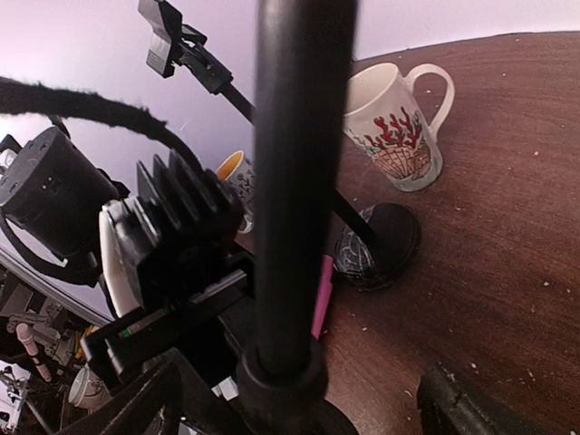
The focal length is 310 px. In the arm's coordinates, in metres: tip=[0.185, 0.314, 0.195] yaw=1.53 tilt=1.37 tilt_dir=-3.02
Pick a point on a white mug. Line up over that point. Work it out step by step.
White mug: pixel (394, 128)
Spot straight below the gripper: (450, 425)
Gap right in the picture ≈ 0.068 m (measured in the arm's xy plane; from this camera angle, the point appears left of the landing spot)
Gap up in the picture ≈ 0.245 m
Picture right, in the arm's axes = (cos(yaw), sin(yaw)) = (cos(1.53), sin(1.53)) = (0.041, 0.999)
Picture up, in the arm's axes = (-sin(yaw), cos(yaw)) = (-0.999, 0.041)
Move = gap right * picture right + gap up * picture up = 0.068 * (0.041, 0.999) + 0.245 * (-0.999, 0.041) = (-0.242, 0.078) m
Goal = tip + move = (0.185, 0.314) + (-0.242, 0.078) = (-0.057, 0.392) m
Distance to move = sqrt((-0.242)^2 + 0.078^2) = 0.254 m
Lined up already (within 0.02 m)? 0.254 >= 0.02, so no
